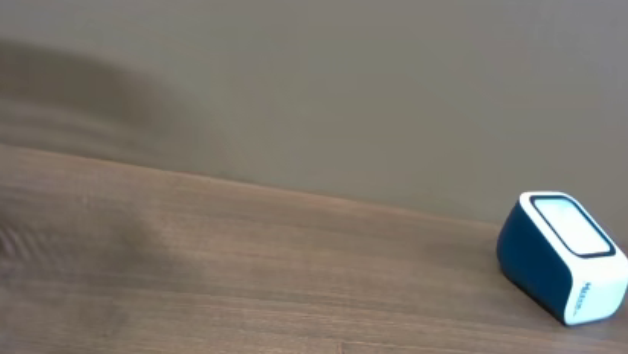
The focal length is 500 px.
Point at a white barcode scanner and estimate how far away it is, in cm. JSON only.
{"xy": [563, 260], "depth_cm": 45.3}
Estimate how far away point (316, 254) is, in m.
0.493
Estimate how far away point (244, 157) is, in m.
0.606
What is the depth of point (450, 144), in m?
0.604
